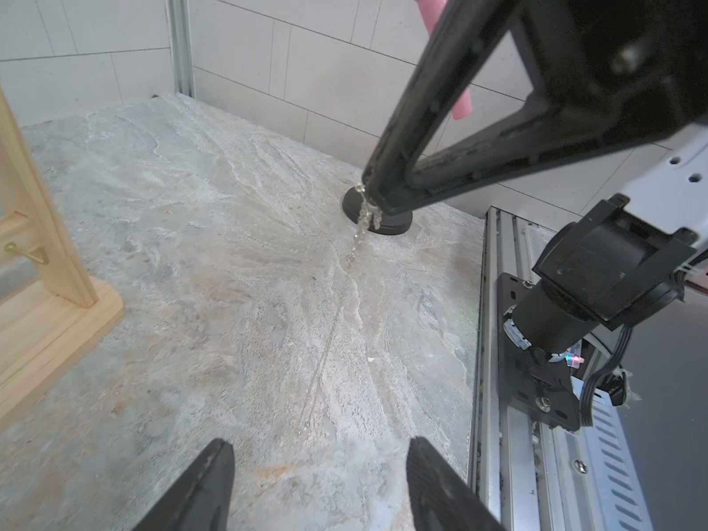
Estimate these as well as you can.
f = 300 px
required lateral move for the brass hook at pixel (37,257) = left
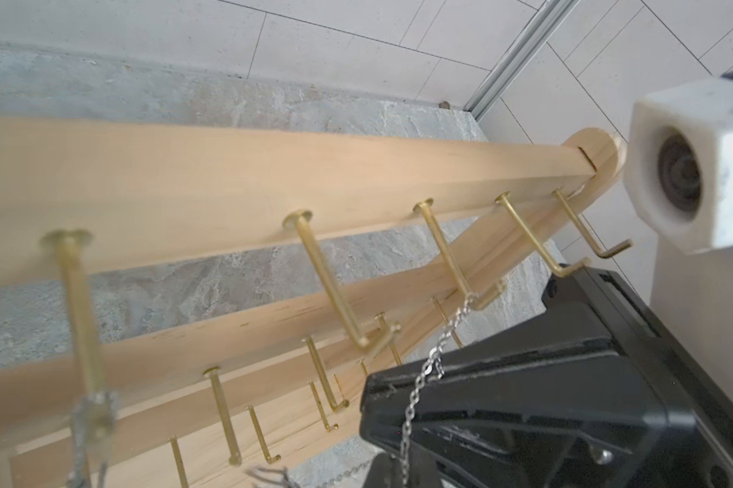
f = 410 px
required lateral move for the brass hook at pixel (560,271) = right
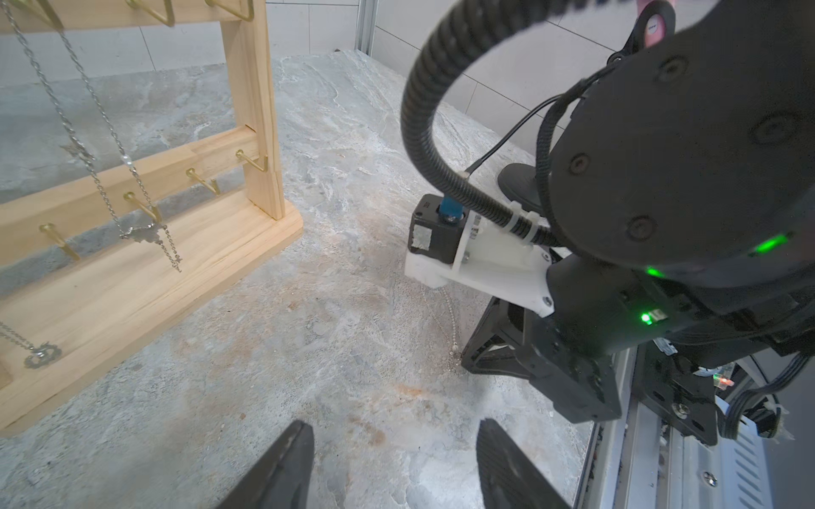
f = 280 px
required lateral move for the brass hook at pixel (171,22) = left
